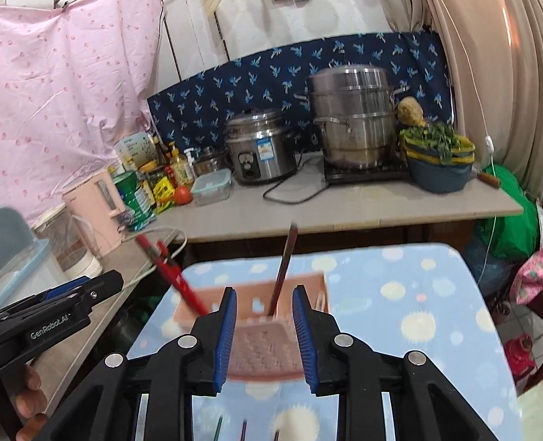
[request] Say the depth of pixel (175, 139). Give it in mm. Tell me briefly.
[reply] Looking through the camera, pixel (175, 139) is about 1189 mm away.
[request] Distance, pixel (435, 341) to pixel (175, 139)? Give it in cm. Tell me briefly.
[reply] The segment joining pixel (435, 341) and pixel (175, 139) has a length of 133.4 cm.
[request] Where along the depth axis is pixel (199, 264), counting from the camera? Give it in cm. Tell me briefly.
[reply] Pixel (199, 264) appears at a camera distance of 62.5 cm.
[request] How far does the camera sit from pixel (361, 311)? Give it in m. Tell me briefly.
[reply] The z-distance from the camera to pixel (361, 311) is 0.377 m.
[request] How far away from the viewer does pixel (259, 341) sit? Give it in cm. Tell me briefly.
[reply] The camera is separated from pixel (259, 341) by 25.8 cm.
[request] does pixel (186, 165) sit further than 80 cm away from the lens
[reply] Yes.
